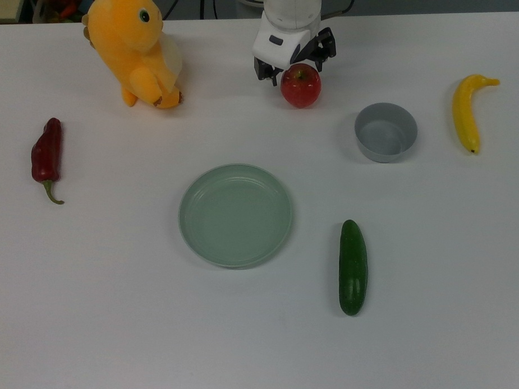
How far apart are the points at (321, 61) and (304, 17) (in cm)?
21.2
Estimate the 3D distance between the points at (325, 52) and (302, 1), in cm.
23.2
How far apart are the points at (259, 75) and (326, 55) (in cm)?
13.3
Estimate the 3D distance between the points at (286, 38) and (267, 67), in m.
0.165
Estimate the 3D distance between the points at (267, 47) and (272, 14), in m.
0.048
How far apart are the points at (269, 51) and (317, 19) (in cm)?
8.8
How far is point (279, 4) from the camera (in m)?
0.704
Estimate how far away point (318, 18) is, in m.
0.774
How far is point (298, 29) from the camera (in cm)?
75.9
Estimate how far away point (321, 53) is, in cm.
92.8
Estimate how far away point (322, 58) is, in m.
0.927
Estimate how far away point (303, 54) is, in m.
0.844
